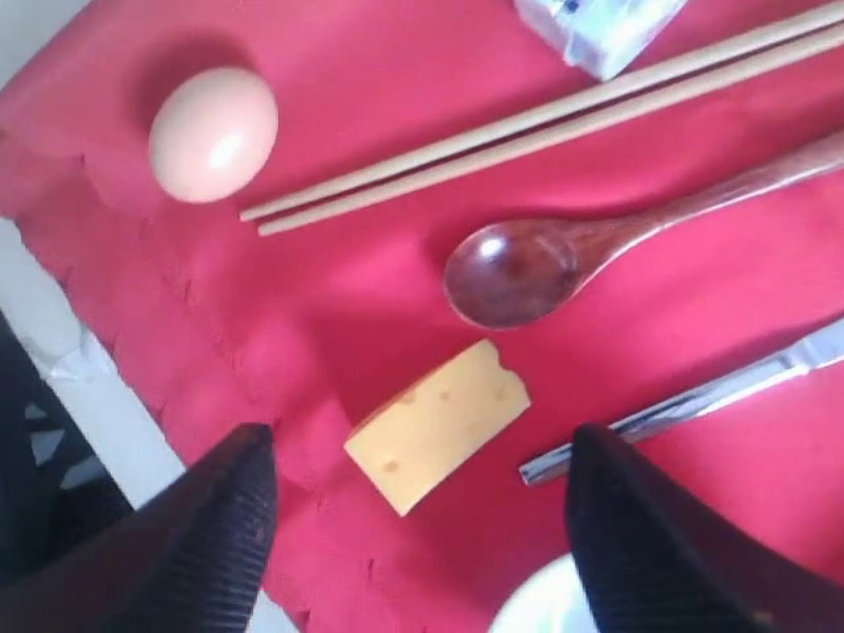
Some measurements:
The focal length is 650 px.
Figure out the distance from the fingertips to the metal knife seen at (819, 350).
Options: 17.8 centimeters | 4.1 centimeters | 2.0 centimeters | 8.6 centimeters
=> 17.8 centimeters
